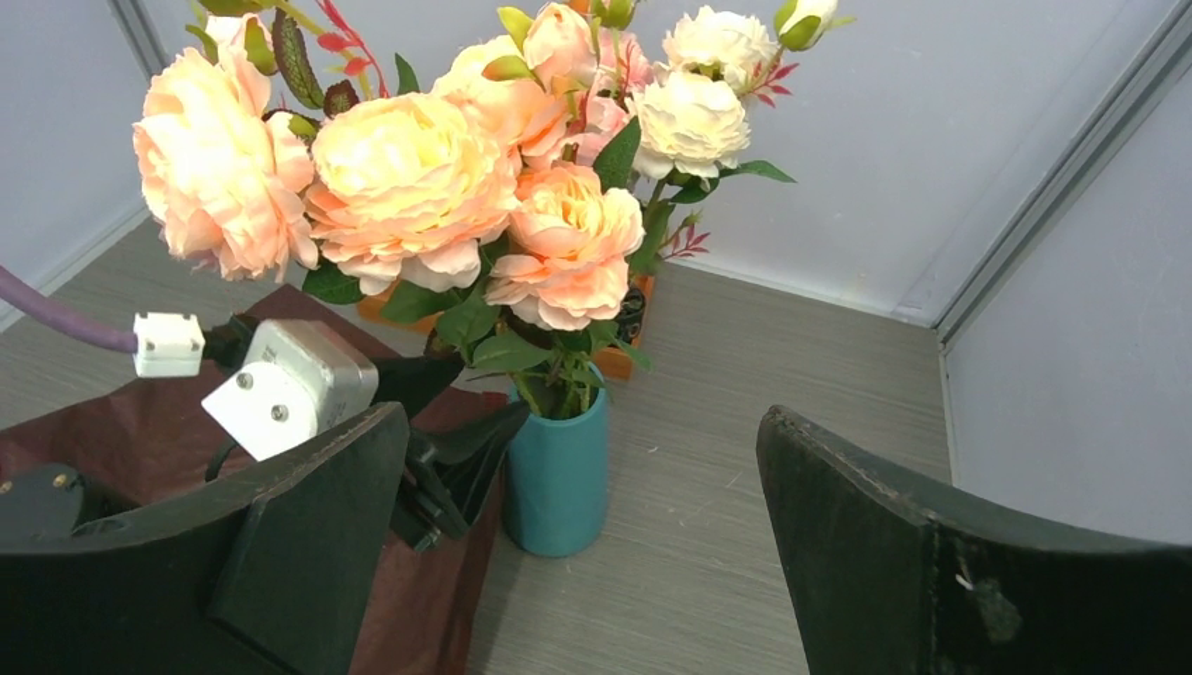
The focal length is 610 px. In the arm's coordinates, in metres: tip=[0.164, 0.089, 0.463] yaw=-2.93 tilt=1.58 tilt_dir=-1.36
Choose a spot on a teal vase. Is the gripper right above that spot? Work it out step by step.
Teal vase: at (557, 463)
Going straight down, the gripper lands: below the image
Offset right in the image ≈ 0.001 m
Offset up in the image ≈ 0.152 m
Image right, in the arm's axes = (cos(yaw), sin(yaw)) = (cos(-2.93), sin(-2.93)) = (-0.978, -0.210)
Image up, in the arm's axes = (-sin(yaw), cos(yaw)) = (0.210, -0.978)
Move = offset right × image right + offset up × image up = 0.001 × (-0.978, -0.210) + 0.152 × (0.210, -0.978) = (0.031, -0.149) m
Target = tip + move = (0.164, 0.089) + (0.031, -0.149) = (0.195, -0.060) m
Distance to move = √(0.031² + (-0.149)²) = 0.152 m
Lined up (within 0.02 m)? 0.152 ≥ 0.02, so no
